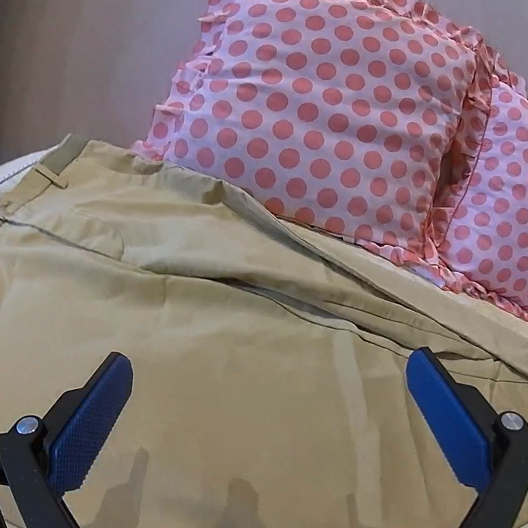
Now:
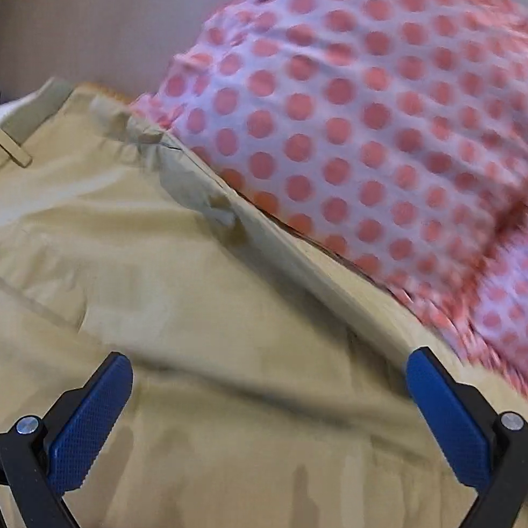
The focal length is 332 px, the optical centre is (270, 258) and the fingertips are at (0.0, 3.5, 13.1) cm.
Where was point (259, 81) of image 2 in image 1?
[219, 109]
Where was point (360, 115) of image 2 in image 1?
[297, 115]
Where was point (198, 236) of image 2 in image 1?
[198, 213]
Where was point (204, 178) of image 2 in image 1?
[195, 178]
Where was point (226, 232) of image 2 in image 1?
[218, 210]
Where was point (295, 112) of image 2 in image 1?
[249, 123]
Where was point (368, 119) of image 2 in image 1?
[303, 115]
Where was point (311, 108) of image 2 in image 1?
[260, 118]
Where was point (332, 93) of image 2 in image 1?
[273, 104]
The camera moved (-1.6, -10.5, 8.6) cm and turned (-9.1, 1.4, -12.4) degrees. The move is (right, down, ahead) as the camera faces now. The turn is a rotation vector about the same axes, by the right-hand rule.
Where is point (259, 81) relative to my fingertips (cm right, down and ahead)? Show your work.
Match in image 1: (219, 109)
Lens distortion: large, but it has little effect on this depth
Without the rotation = (219, 109) rotated by (9.1, -1.4, 12.4) degrees = (248, 30)
Parallax in y = 30 - 81 = -51 px
Pixels from centre = 30 - 258 = -228 px
Depth = (focal length * move down - pixels from centre * move ahead) / parallax = (332 * (-10.5) - (-228) * 8.6) / (-51) = (-3486 - (-1960.8)) / (-51) = -1525.2 / (-51) = 29.9 cm
Right of the camera: about -1.2 cm
Down from the camera: about -17.6 cm
Offset = (right, down, depth) - fingertips = (-1.2, -17.6, 29.9) - (0.0, 3.5, 13.1) = (-1.2, -21.1, 16.8) cm
Would the fingertips close on that exact spot? no
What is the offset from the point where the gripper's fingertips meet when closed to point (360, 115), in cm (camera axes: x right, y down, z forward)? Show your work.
Match in image 1: (297, 115)
Lens distortion: large, but it has little effect on this depth
Without the rotation = (297, 115) rotated by (9.1, -1.4, 12.4) degrees = (329, 58)
Parallax in y = 58 - 115 = -57 px
Pixels from centre = 58 - 258 = -200 px
Depth = (focal length * move down - pixels from centre * move ahead) / parallax = (332 * (-10.5) - (-200) * 8.6) / (-57) = (-3486 - (-1720)) / (-57) = -1766 / (-57) = 31.0 cm
Right of the camera: about 9.2 cm
Down from the camera: about -14.6 cm
Offset = (right, down, depth) - fingertips = (9.2, -14.6, 31.0) - (0.0, 3.5, 13.1) = (9.2, -18.1, 17.9) cm
Would the fingertips close on that exact spot? no
